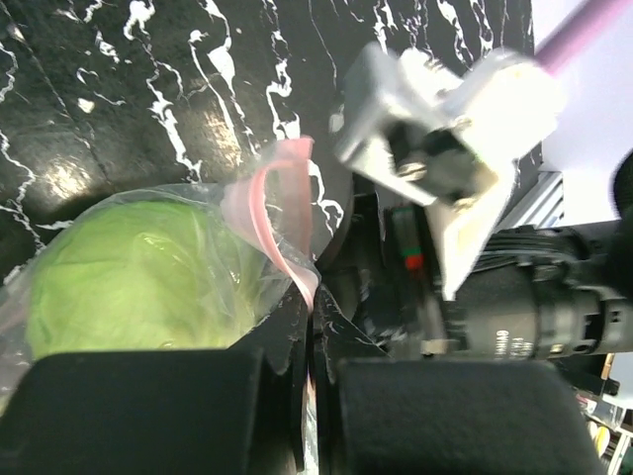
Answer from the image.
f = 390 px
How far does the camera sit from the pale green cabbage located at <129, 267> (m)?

The camera is 0.181 meters from the pale green cabbage located at <129, 267>.

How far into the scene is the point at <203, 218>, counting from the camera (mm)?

204 millimeters, roughly.

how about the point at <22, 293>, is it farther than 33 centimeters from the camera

no

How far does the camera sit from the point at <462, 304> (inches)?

It's roughly 5.9 inches from the lens.

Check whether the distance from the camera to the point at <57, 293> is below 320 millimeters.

yes

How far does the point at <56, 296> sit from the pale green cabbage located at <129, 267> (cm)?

Approximately 3.3 centimeters.

